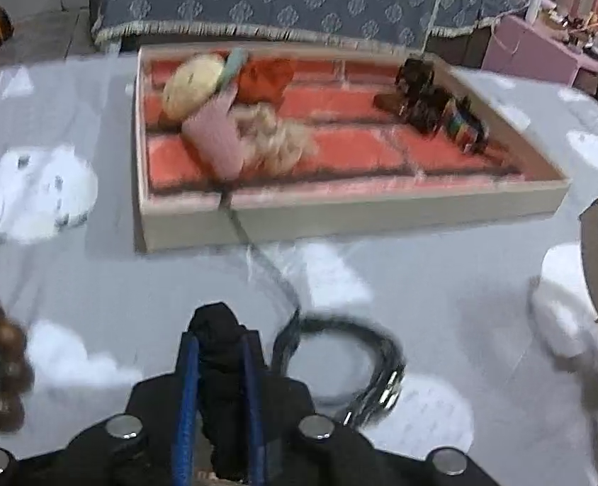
Which object has the greater depth, the spot at pixel (224, 387) or the tray at pixel (359, 217)? -> the tray
I want to know how far the tray at pixel (359, 217) is from the spot at pixel (224, 387). -> 0.172 metres
What's the depth of the point at (302, 5) in this frame? -> 1.438 metres
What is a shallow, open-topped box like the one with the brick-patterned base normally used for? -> Holding small items
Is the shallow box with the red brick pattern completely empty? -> No, there are several items inside it.
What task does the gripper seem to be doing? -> Picking up a black, soft-looking item
